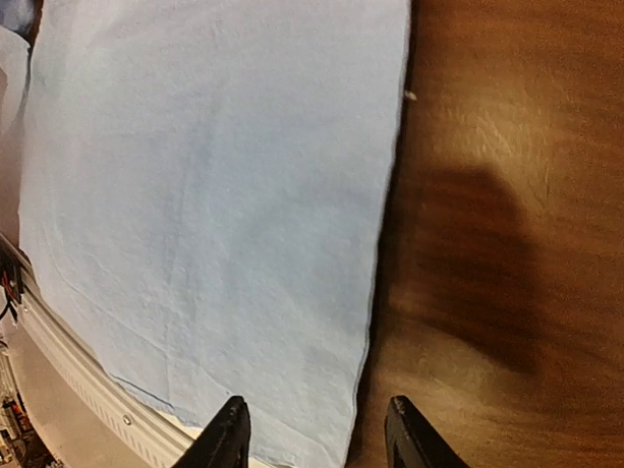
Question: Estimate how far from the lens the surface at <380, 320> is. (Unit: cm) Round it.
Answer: Estimated at 13 cm.

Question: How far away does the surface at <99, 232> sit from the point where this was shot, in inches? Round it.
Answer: It's 8 in away.

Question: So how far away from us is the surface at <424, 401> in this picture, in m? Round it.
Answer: Around 0.12 m.

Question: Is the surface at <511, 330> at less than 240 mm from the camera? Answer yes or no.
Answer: yes

